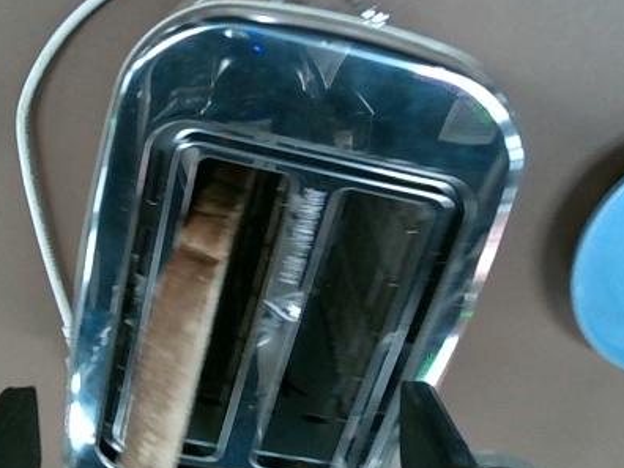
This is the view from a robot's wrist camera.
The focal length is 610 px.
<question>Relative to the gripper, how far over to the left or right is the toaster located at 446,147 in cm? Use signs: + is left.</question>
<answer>-7.5</answer>
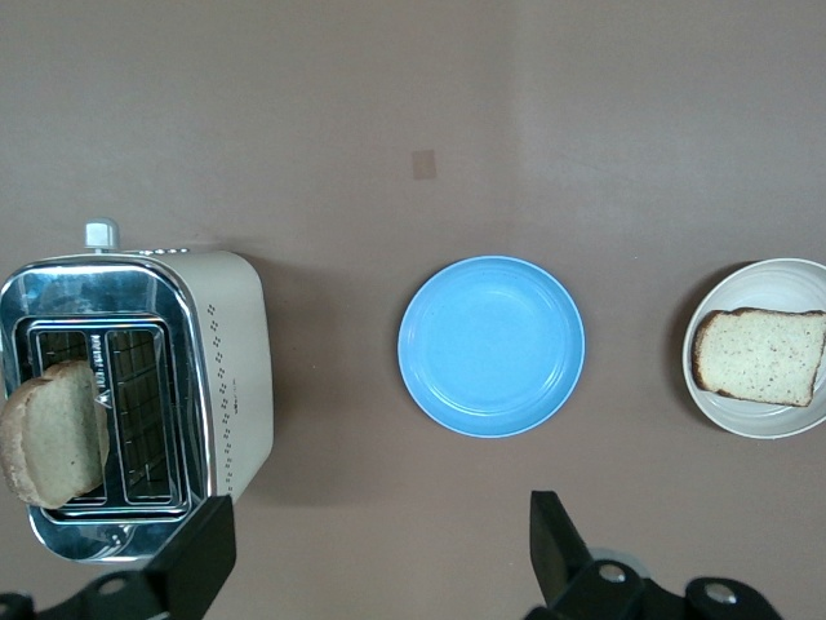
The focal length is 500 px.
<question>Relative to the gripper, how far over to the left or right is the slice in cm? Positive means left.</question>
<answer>25.7</answer>
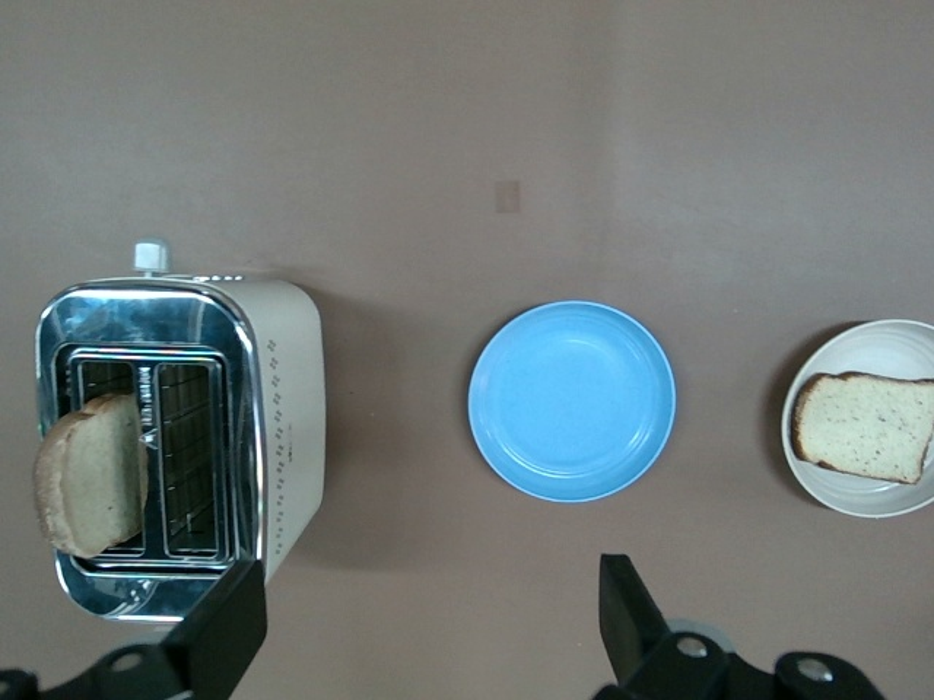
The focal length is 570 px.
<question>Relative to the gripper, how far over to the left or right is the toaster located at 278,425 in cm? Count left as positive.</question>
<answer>13.2</answer>
